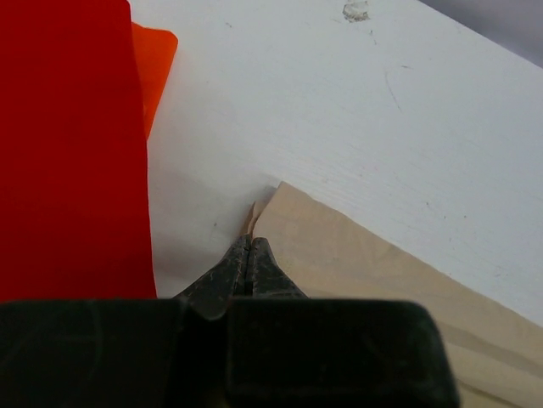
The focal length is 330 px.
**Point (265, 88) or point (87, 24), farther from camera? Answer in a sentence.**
Measured from the camera, the farther of point (265, 88) and point (87, 24) is point (265, 88).

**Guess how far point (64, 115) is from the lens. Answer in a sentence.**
Point (64, 115) is at a depth of 167 millimeters.

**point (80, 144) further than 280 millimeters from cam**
No.

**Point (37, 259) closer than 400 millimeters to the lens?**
Yes.

